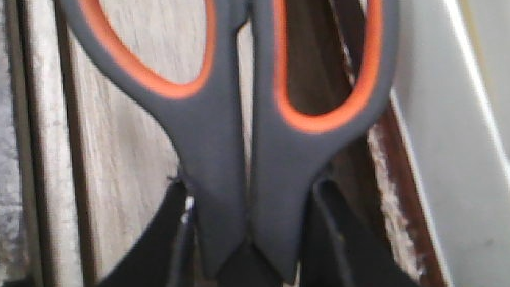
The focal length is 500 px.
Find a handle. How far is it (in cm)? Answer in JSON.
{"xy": [295, 142], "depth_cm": 9.6}
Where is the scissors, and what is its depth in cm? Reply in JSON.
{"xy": [256, 238], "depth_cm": 8.9}
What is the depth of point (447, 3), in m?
0.11
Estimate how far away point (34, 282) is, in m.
0.10
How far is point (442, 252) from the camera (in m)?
0.12
